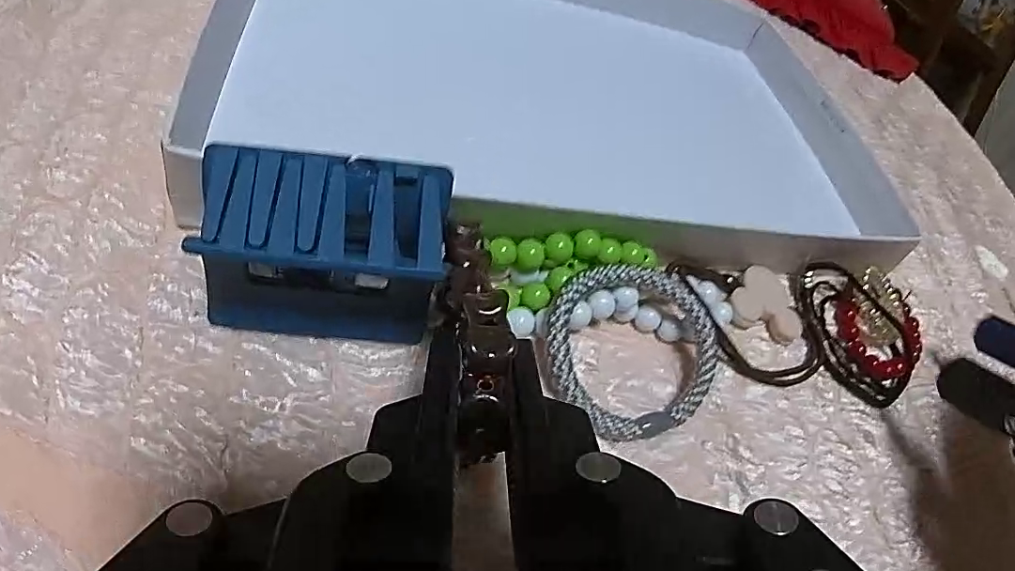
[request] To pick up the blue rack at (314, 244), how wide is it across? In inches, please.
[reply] 2.1 inches
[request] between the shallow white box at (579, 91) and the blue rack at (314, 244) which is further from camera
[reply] the shallow white box
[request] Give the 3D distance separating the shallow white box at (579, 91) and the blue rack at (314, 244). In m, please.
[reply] 0.186 meters
